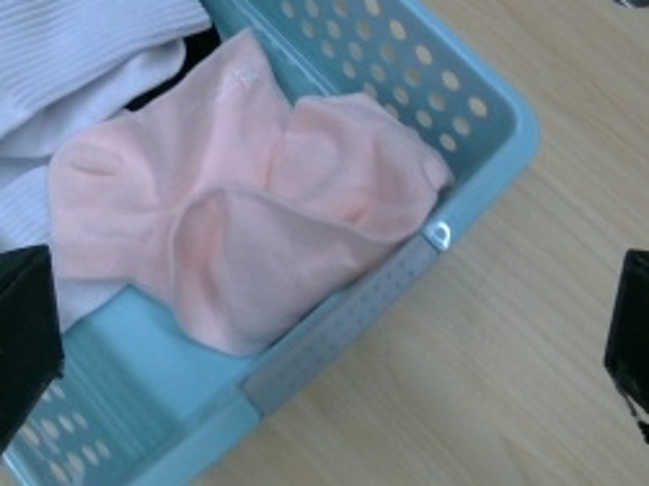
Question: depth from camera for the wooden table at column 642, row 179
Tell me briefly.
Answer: Close to 30.5 cm.

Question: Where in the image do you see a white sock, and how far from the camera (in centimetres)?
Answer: column 55, row 29, 23.9 cm

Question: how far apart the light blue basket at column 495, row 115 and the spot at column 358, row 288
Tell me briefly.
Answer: approx 9.0 cm

